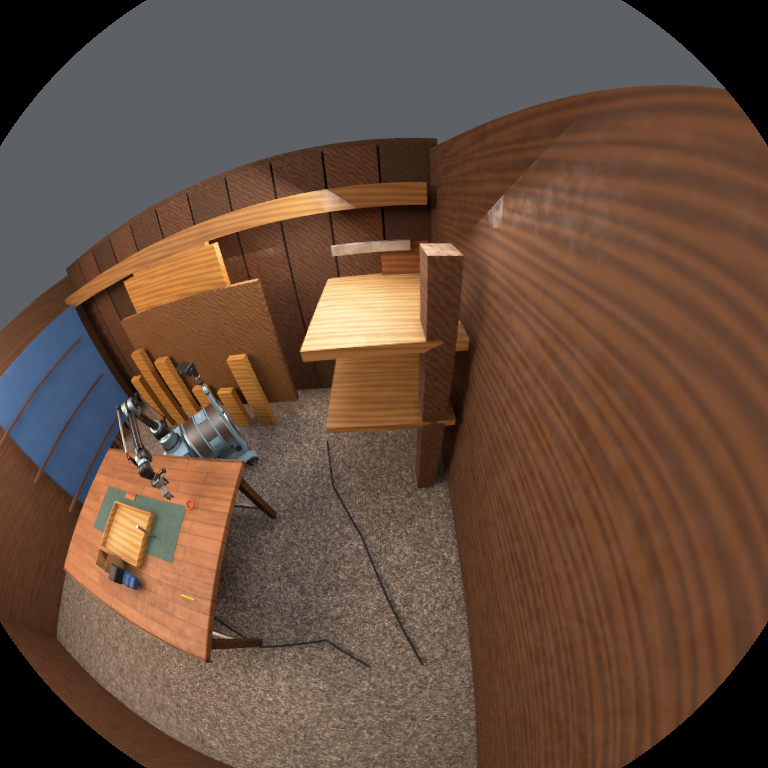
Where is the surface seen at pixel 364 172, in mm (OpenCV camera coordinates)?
(-148, -1610, 1635)

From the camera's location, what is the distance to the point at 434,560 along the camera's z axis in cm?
170.4

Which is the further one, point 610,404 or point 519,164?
point 519,164

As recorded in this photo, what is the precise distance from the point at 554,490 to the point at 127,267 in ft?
11.193

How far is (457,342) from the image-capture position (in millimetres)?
1190

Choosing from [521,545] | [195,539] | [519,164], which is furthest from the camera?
[195,539]

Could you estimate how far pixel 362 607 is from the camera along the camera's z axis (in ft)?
4.806

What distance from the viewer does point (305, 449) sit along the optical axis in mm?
2537

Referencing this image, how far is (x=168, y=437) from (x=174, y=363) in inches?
37.05

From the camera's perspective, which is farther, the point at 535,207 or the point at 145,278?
the point at 145,278

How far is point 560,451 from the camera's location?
59.1 cm

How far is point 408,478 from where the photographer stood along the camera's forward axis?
2.252 metres

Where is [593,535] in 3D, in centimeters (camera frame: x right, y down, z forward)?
(46.6, 33.7, 41.2)

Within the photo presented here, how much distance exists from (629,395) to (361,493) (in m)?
2.131

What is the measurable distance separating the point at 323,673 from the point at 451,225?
9.971 ft

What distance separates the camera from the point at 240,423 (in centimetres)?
273.4

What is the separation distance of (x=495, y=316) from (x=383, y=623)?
2.004 metres

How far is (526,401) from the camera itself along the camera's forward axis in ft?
2.584

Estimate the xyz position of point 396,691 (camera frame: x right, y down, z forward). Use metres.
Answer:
(0.082, 2.025, 0.956)

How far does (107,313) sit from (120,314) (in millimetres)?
296

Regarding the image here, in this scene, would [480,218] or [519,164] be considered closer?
[519,164]

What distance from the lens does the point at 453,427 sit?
188.9cm

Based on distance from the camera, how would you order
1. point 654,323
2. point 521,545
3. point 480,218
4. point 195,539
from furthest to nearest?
point 195,539
point 480,218
point 521,545
point 654,323
